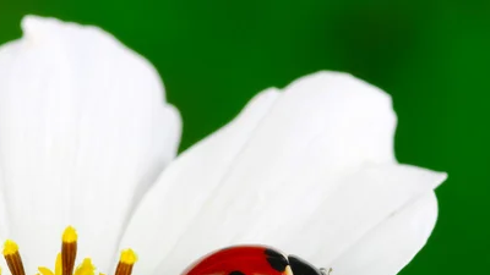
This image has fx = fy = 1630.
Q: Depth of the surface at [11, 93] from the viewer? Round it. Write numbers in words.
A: eight centimetres
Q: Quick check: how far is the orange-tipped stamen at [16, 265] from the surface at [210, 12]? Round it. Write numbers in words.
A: three centimetres
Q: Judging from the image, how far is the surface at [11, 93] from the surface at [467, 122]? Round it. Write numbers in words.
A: three centimetres
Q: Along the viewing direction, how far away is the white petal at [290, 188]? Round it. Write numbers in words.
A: eight centimetres
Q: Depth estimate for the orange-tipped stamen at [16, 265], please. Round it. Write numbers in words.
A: seven centimetres
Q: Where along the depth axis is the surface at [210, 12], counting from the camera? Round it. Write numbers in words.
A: ten centimetres
